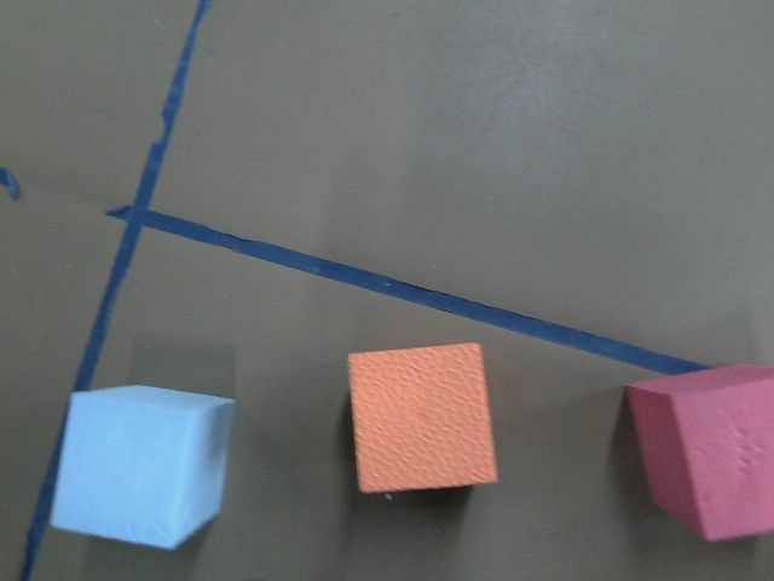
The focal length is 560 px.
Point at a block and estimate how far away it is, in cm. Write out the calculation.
Position in the image: (143, 448)
Edge pixels: (62, 453), (223, 477)
Size in pixels = √((223 - 62)² + (477 - 453)²) = 163 px
True size ≈ 8.1 cm
Depth = focal length · true size / size in pixels = 560 · 8.1 / 163 = 27.8 cm
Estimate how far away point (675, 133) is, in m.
0.307
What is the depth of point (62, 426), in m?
0.323
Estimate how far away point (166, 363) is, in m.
0.321
